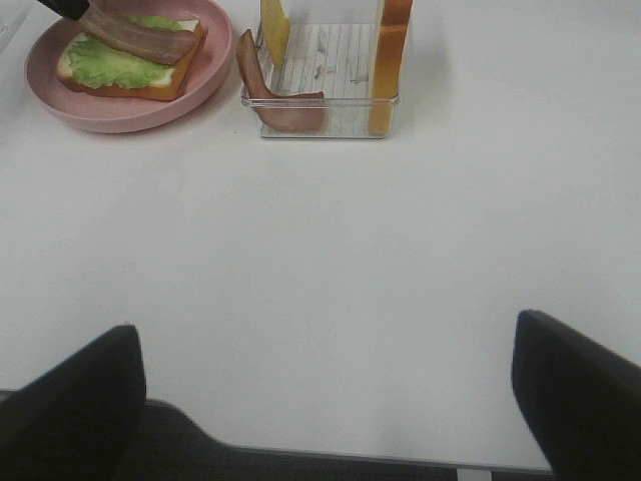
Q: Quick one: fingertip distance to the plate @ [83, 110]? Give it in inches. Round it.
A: Approximately 17 inches
